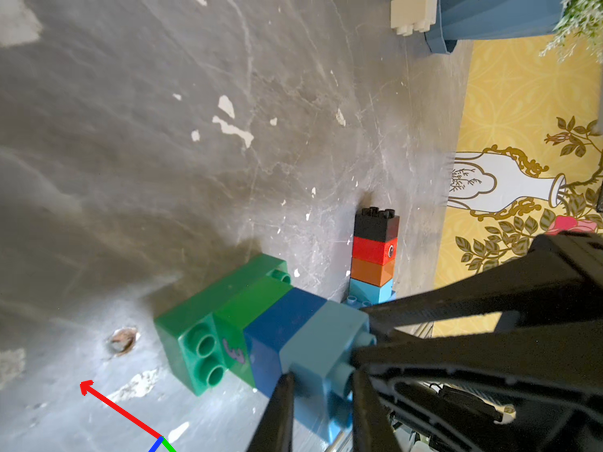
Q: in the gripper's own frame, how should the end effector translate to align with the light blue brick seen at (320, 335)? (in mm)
right by 2 millimeters; up by 12 millimeters
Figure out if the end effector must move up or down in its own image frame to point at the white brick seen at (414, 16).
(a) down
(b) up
(b)
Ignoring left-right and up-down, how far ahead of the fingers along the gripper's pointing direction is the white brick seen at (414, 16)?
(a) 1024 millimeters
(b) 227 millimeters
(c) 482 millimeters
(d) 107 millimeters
(b)
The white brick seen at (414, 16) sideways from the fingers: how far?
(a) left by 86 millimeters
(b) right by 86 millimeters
(b)
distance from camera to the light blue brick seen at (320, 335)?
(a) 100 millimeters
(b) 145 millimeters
(a)
